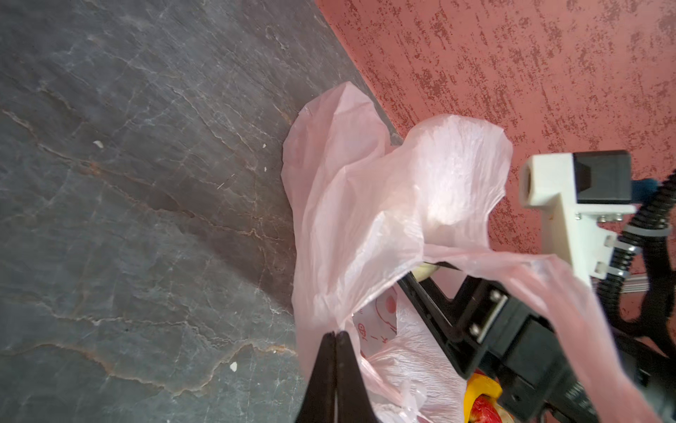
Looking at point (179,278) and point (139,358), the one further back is point (179,278).
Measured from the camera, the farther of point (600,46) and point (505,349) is point (600,46).
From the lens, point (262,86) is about 12 inches away.
